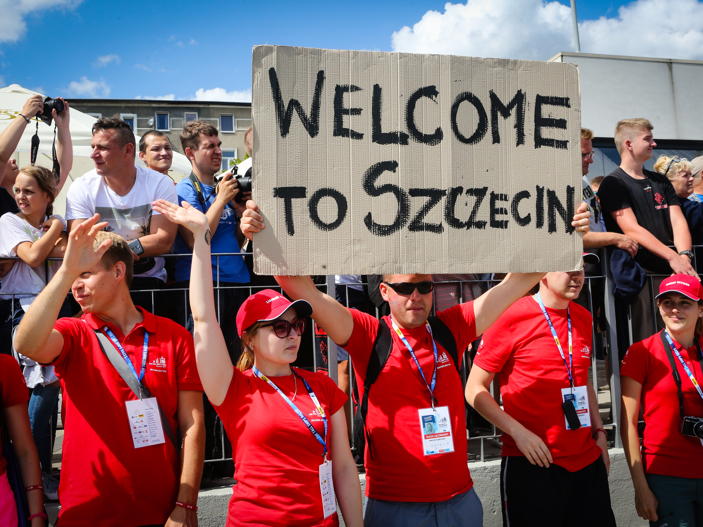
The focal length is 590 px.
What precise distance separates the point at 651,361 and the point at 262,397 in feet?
8.22

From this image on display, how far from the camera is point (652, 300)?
479 cm

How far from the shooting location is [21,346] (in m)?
2.37

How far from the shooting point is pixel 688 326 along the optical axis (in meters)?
3.64

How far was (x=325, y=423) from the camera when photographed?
2.57m

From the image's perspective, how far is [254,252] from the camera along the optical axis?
2416 mm

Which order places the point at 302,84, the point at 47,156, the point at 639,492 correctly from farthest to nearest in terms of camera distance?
the point at 47,156
the point at 639,492
the point at 302,84

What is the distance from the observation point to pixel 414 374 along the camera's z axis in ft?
9.31

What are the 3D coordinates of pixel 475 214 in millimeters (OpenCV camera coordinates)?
(561, -223, 2675)

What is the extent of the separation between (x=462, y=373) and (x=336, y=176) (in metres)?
2.56

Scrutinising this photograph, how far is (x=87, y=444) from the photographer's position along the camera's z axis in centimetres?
255

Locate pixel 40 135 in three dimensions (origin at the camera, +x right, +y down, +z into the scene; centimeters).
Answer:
(-376, -155, 725)

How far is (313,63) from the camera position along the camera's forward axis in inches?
99.1

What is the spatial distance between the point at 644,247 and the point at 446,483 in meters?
3.05

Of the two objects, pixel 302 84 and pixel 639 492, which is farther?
pixel 639 492

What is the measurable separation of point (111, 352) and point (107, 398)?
20cm

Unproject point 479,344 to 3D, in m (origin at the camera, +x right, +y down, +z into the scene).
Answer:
(0.83, 0.53, 3.81)

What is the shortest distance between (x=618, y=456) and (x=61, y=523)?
3965mm

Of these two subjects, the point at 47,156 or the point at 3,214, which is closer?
the point at 3,214

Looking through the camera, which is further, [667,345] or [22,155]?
[22,155]

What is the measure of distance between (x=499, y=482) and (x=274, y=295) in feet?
8.80

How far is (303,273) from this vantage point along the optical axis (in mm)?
2438

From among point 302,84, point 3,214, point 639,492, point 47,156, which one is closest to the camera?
point 302,84
